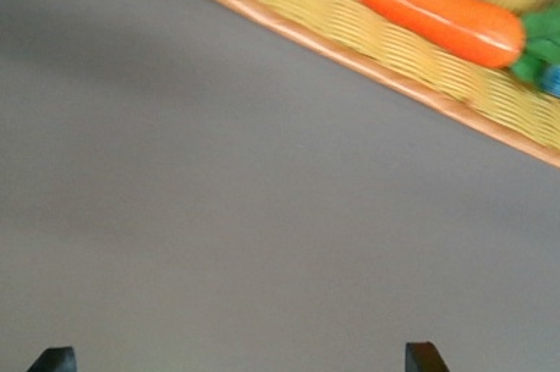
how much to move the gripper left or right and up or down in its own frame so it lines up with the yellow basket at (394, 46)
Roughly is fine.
0.09 metres to the right, 0.10 metres up

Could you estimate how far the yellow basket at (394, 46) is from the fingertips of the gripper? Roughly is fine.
0.27 metres

